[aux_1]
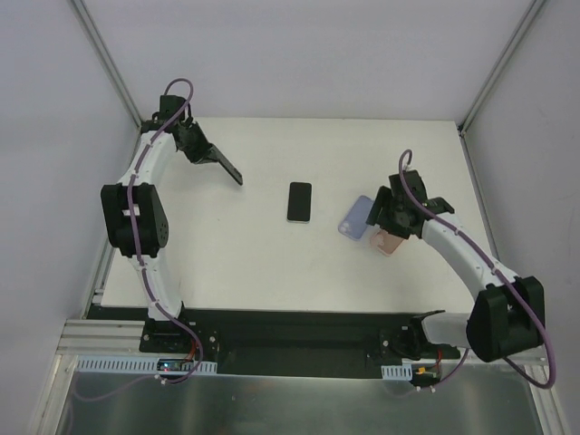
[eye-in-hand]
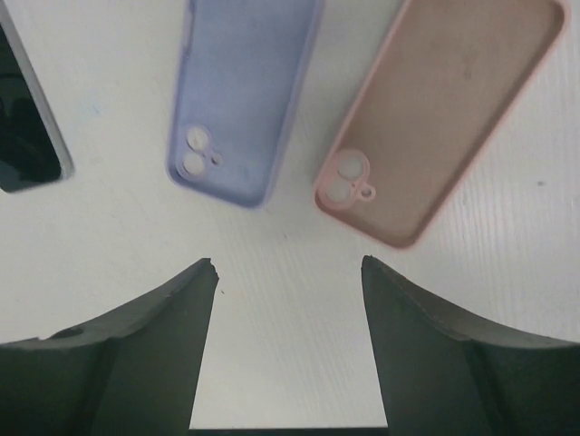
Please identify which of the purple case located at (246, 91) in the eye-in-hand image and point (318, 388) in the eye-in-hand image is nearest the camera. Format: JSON {"result": "purple case located at (246, 91) in the eye-in-hand image"}
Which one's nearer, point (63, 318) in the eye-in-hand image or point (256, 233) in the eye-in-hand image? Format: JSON {"result": "point (256, 233) in the eye-in-hand image"}
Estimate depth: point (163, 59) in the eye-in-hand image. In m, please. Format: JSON {"result_m": 0.224}
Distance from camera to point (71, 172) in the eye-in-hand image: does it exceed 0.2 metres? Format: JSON {"result": true}
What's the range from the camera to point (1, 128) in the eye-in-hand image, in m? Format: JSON {"result_m": 0.265}
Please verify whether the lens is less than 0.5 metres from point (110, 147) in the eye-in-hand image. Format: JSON {"result": true}
